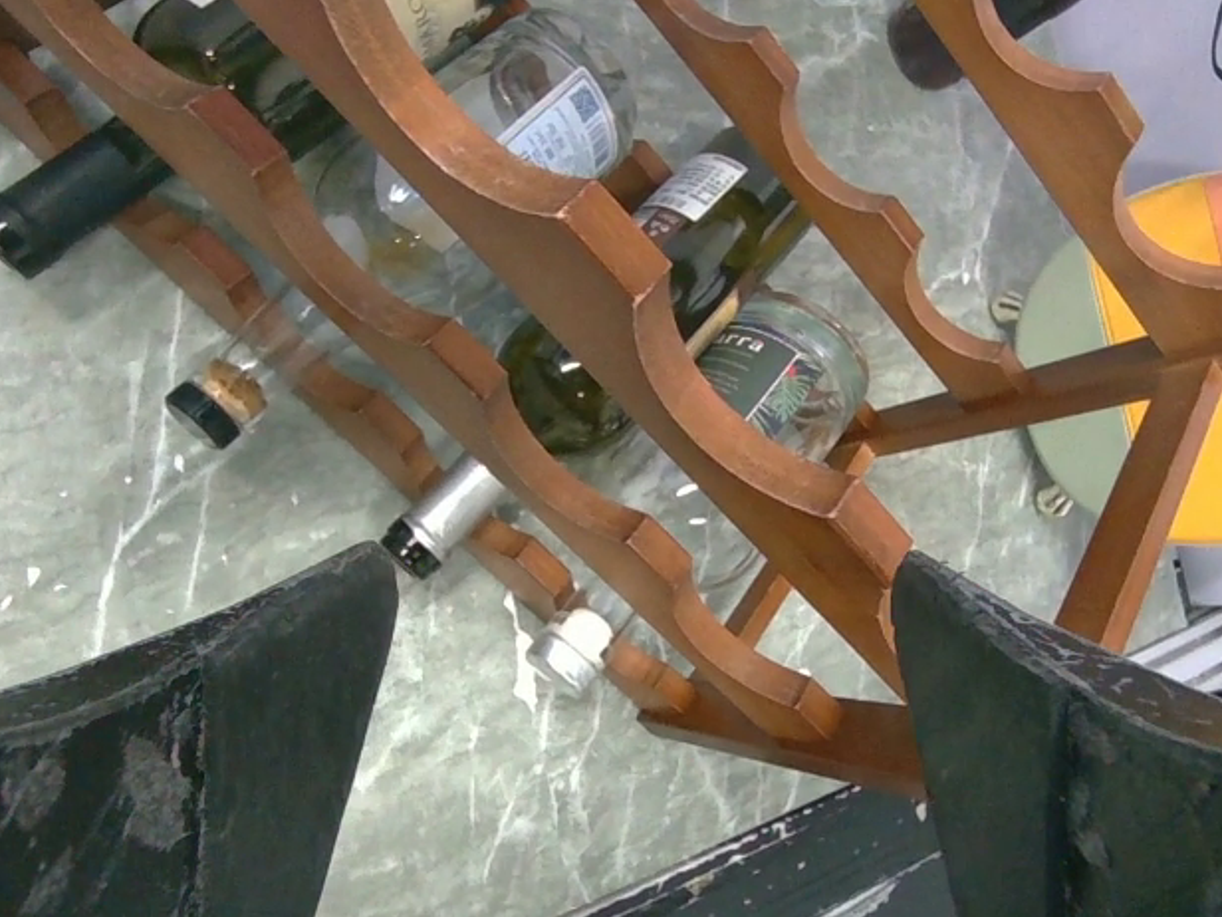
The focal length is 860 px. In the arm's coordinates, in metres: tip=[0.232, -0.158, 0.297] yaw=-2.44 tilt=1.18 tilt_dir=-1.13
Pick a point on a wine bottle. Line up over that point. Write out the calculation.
Wine bottle: at (50, 209)
Where the gripper would land: (329, 615)
Gap right in the image ≈ -0.122 m
Gap up in the image ≈ 0.145 m
Image right, in the arm's axes = (cos(yaw), sin(yaw)) = (cos(-2.44), sin(-2.44)) = (-0.764, -0.645)
Image up, in the arm's axes = (-sin(yaw), cos(yaw)) = (0.645, -0.764)
Move = gap right × image right + gap up × image up = -0.122 × (-0.764, -0.645) + 0.145 × (0.645, -0.764) = (0.187, -0.032) m
New position = tip + move = (0.232, -0.158) + (0.187, -0.032) = (0.419, -0.190) m
Length of the move = √(0.187² + (-0.032)²) = 0.190 m
Lined up before the move (within 0.02 m)? 0.190 ≥ 0.02, so no
